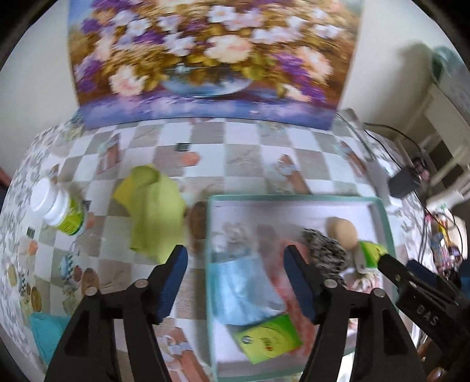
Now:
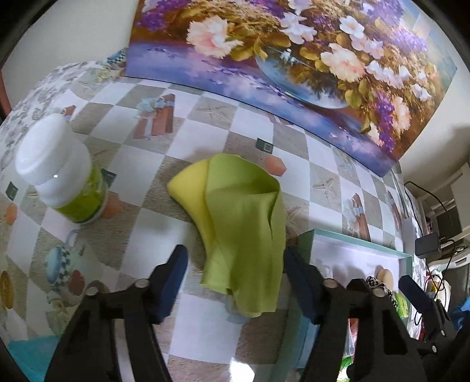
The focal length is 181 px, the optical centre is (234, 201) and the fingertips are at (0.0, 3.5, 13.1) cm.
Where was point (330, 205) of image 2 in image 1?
[247, 173]
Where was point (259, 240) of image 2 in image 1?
[148, 216]
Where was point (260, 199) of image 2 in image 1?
[148, 189]
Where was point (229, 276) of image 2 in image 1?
[142, 243]
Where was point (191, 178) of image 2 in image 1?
[124, 188]
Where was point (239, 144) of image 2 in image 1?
[163, 153]
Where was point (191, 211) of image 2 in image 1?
[127, 209]
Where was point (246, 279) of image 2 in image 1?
[149, 244]
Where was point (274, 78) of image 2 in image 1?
[181, 90]
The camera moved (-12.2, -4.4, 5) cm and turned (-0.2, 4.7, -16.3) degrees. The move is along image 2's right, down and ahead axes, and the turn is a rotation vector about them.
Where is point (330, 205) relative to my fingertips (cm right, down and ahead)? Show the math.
Match in image 1: (247, 173)
Lens distortion: too large to triangulate
Estimated depth ≈ 22.6 cm
Right of the camera ≈ 13.3 cm
Down from the camera ≈ 0.5 cm
From the fingertips = (right, down, depth) - fingertips = (13.3, 0.5, 22.6) - (0.0, 3.5, 13.1) = (13.3, -3.0, 9.5) cm
Between the fingers? no
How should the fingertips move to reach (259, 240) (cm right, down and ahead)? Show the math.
Match in image 1: (148, 216)
Lens distortion: too large to triangulate
Estimated depth ≈ 12.1 cm
Right of the camera ≈ 1.8 cm
Down from the camera ≈ 2.7 cm
From the fingertips = (right, down, depth) - fingertips = (1.8, 2.7, 12.1) - (0.0, 3.5, 13.1) = (1.8, -0.8, -1.0) cm
Between the fingers? maybe
